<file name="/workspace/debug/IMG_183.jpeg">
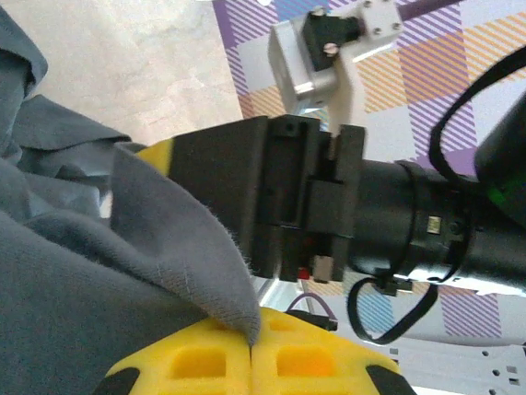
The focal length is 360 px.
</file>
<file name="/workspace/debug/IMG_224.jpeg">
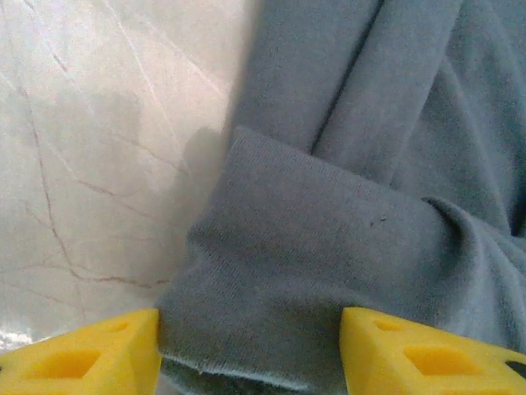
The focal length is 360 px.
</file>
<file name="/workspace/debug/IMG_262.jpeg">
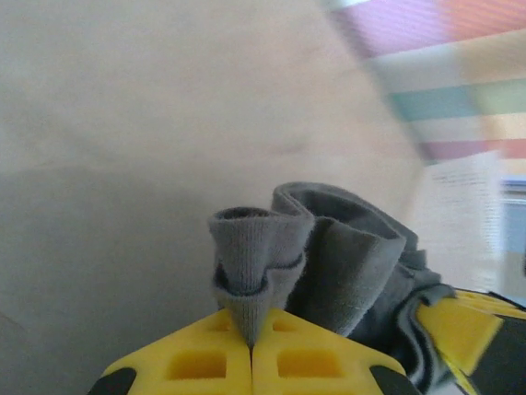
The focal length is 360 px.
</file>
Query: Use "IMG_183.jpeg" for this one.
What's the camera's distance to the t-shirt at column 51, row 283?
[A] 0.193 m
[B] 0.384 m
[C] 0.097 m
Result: C
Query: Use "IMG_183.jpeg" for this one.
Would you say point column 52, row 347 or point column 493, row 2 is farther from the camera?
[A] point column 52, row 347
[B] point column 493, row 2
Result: B
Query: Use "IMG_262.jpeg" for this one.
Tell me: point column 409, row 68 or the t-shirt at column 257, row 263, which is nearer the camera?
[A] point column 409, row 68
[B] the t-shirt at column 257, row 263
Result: B
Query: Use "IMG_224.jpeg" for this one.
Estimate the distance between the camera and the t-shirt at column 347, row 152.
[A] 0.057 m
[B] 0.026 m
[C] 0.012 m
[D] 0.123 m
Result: D
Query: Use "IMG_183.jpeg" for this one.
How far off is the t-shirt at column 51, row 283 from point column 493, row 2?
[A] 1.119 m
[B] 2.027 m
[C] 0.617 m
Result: C
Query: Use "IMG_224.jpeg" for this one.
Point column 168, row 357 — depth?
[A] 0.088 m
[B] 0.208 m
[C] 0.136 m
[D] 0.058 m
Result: A
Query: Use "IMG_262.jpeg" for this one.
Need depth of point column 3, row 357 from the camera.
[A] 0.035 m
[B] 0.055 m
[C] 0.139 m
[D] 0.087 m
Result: C
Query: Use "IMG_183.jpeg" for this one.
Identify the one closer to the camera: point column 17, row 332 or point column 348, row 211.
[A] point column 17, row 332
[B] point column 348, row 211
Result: A
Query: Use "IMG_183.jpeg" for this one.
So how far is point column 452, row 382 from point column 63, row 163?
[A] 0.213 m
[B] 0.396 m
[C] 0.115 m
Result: B
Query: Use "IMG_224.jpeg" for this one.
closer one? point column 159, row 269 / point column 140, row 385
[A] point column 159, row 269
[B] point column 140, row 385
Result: B
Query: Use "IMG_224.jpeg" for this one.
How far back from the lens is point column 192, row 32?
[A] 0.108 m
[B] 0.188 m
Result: A
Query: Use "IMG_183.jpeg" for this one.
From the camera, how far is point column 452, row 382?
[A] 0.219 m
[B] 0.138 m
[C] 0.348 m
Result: C
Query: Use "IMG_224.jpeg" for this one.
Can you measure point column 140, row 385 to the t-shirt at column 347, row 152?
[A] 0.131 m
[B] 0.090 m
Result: B
